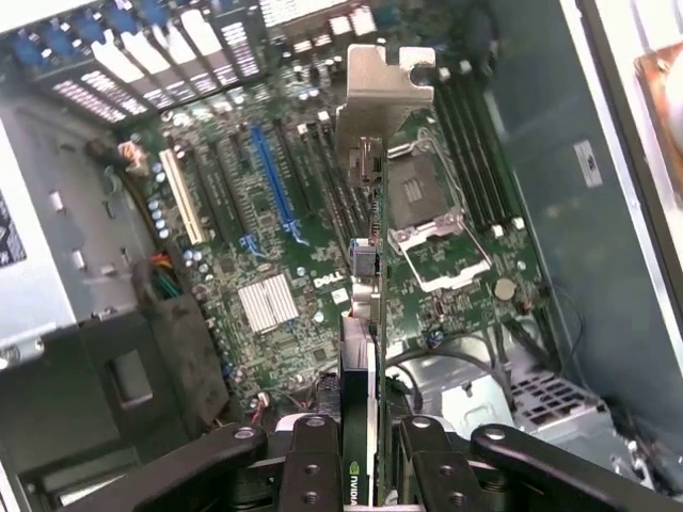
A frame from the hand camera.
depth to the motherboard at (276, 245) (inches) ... 15
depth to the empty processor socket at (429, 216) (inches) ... 15
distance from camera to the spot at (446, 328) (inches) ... 15
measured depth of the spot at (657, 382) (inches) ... 11
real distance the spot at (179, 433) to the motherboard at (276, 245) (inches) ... 7
